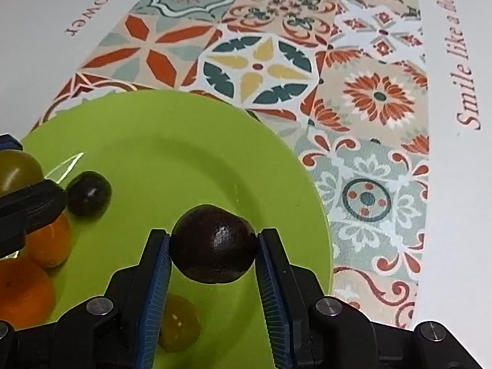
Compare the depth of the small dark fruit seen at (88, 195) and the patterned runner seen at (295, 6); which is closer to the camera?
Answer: small dark fruit
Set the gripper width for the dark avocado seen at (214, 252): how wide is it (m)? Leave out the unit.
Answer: 0.030
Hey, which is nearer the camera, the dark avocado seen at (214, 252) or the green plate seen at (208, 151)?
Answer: dark avocado
